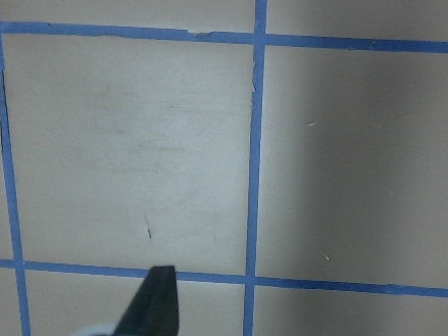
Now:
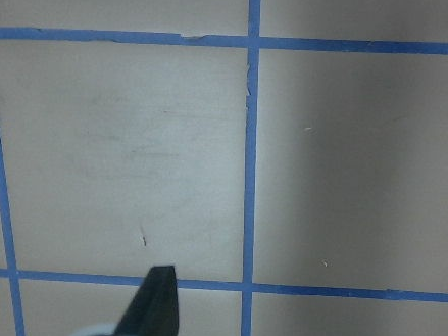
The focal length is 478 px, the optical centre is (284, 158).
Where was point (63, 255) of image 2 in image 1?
[69, 247]
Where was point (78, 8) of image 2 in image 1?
[87, 4]
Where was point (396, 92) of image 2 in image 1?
[399, 89]
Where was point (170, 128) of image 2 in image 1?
[177, 122]
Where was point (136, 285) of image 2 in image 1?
[140, 278]
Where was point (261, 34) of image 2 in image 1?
[267, 31]
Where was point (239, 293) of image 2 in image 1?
[242, 286]
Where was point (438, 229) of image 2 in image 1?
[438, 225]
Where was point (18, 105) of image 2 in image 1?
[27, 98]
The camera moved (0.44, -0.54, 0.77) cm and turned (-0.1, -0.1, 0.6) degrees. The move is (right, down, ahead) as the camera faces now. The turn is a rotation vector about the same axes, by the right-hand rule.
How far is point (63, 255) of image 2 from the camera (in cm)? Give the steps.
In image 1: (69, 247)
Lens distortion: small
Corrected for the turn = (69, 247) rotated by (0.1, 0.1, -0.6) degrees = (71, 248)
Parallax in x = 71 - 63 = 8 px, too small to triangulate
Estimated depth: about 47.5 cm
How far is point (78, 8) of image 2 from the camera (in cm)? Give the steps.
In image 1: (87, 4)
Lens distortion: small
Corrected for the turn = (87, 4) rotated by (0.1, 0.1, -0.6) degrees = (86, 5)
Parallax in x = 86 - 78 = 8 px, too small to triangulate
Estimated depth: about 41.0 cm
